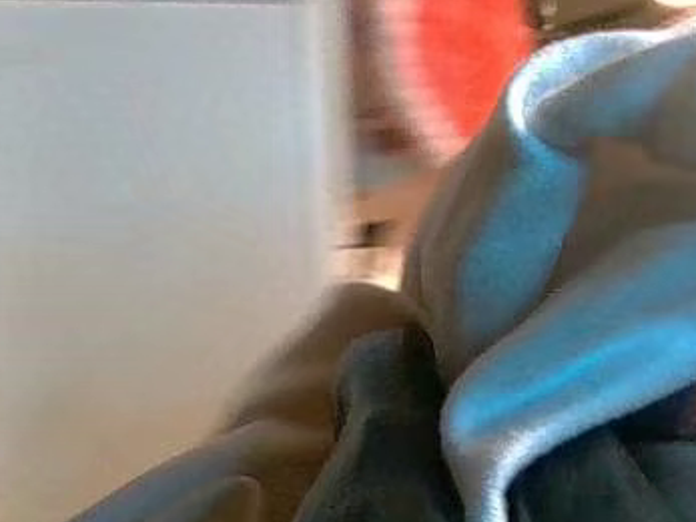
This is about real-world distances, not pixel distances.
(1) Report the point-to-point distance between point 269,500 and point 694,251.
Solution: Straight line: 0.052 m.
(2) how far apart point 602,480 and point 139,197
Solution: Just about 0.242 m.
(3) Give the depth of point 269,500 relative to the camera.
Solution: Depth: 0.090 m.
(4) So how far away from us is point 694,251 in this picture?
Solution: I'd estimate 0.070 m.
